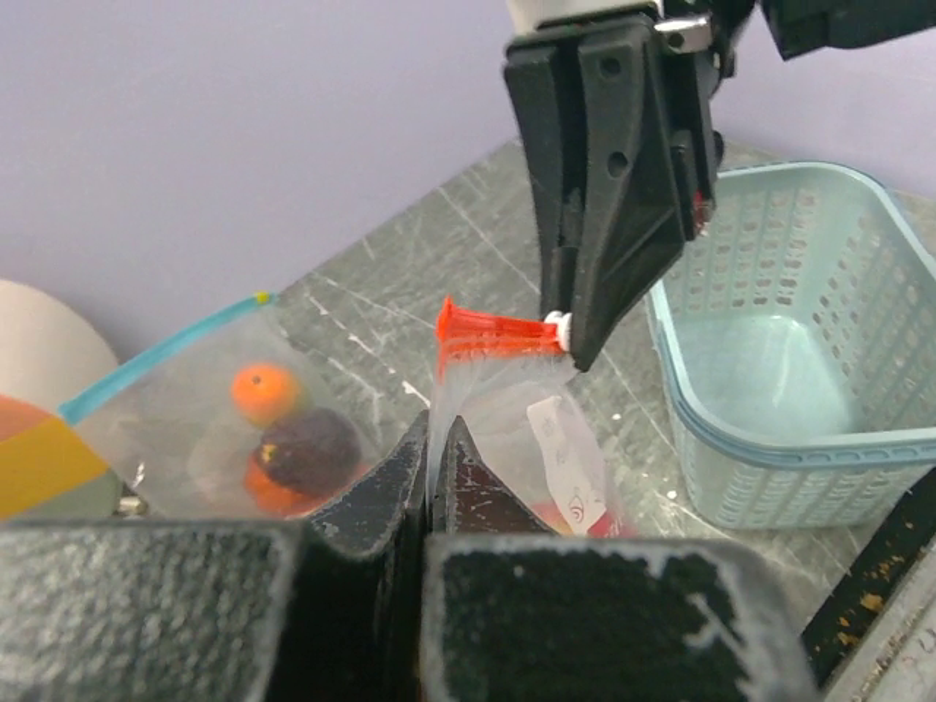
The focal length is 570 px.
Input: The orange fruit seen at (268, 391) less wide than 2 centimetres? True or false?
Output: False.
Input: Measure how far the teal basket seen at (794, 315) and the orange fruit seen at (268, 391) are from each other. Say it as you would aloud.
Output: Fifty-two centimetres.
